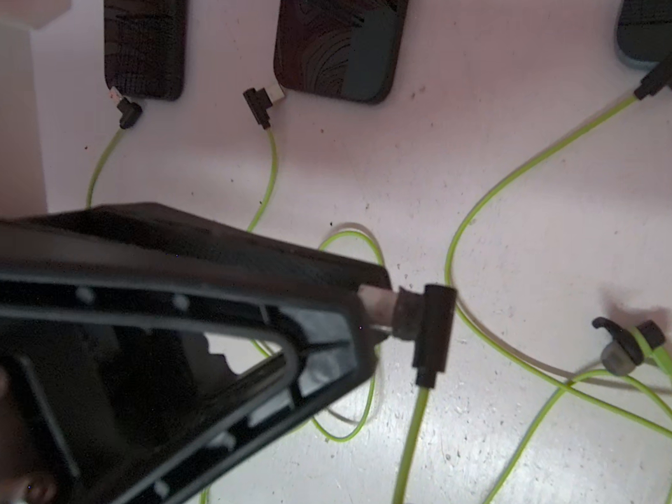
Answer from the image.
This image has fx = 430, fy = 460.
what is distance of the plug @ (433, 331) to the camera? 0.089 m
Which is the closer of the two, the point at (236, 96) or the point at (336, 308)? The point at (336, 308)
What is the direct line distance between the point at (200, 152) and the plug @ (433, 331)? 0.243 m
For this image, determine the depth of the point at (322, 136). 0.241 m
